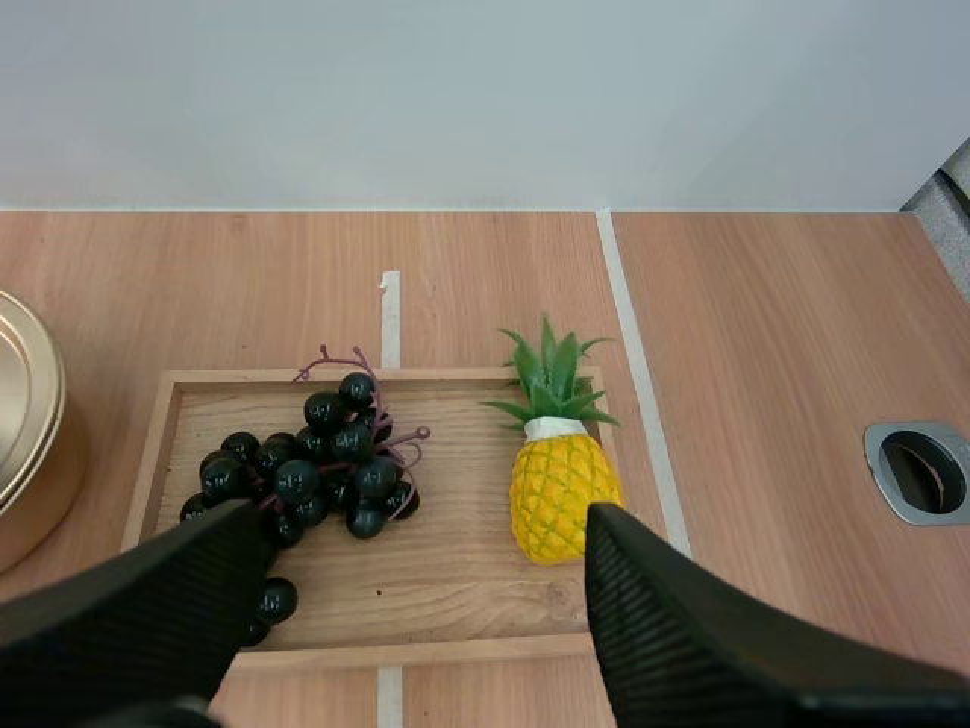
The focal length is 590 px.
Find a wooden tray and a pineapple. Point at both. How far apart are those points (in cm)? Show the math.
Wooden tray: at (443, 590), depth ≈ 30.6 cm
Pineapple: at (564, 473), depth ≈ 28.4 cm
Offset across the image ≈ 8.8 cm
Depth offset = 30.6 - 28.4 = 2.2 cm
Distance = √(offset across the image² + depth offset²) = √(8.8² + 2.2²) = 9.1 cm
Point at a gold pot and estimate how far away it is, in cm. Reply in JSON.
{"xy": [41, 431], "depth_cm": 26.5}
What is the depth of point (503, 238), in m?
0.438
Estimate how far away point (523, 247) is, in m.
0.436
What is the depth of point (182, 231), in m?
0.419
